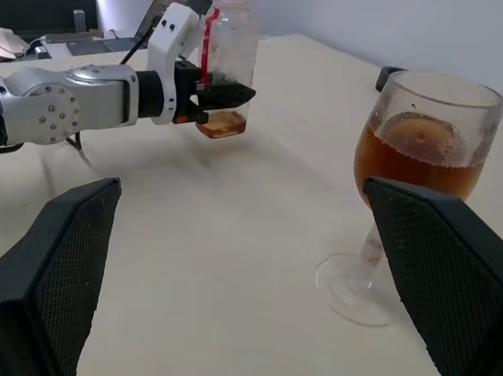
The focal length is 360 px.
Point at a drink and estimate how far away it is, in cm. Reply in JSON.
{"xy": [416, 150], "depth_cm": 20.1}
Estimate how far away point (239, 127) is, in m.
0.432
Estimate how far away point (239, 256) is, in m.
0.306
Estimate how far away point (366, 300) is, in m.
0.279
